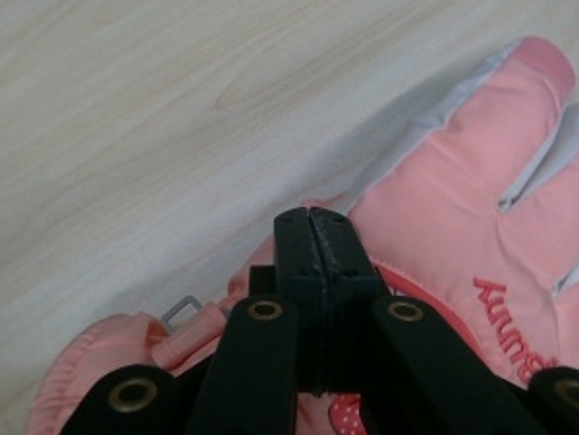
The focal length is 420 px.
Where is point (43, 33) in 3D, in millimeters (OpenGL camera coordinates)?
(-110, 82, -182)

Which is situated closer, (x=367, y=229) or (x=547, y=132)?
(x=367, y=229)

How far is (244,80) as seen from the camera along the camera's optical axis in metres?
0.173

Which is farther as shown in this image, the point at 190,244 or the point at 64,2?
the point at 64,2

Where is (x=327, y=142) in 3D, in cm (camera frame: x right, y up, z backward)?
(1.5, 3.0, -16.5)

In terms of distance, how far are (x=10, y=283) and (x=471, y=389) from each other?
0.162m

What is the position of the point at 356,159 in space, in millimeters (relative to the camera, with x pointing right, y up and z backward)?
(26, 22, -163)

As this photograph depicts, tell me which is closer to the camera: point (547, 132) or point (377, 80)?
point (547, 132)

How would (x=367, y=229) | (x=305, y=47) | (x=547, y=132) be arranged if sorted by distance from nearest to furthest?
(x=367, y=229)
(x=547, y=132)
(x=305, y=47)

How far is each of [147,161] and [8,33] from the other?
0.309 ft

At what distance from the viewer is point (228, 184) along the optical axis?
0.530 feet

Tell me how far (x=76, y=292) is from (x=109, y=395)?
0.111 metres

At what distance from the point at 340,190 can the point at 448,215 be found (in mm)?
63

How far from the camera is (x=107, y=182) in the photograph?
163mm

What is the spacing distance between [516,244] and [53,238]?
0.518 feet

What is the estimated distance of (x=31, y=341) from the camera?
14.8cm

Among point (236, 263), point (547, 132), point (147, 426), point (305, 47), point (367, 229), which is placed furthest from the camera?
point (305, 47)

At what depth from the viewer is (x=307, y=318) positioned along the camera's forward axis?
81mm

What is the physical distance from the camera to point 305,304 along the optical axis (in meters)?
0.080

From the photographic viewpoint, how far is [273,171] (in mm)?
163

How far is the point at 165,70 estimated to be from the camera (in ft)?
0.575

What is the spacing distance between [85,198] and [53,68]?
0.063 m

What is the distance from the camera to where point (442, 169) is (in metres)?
0.109
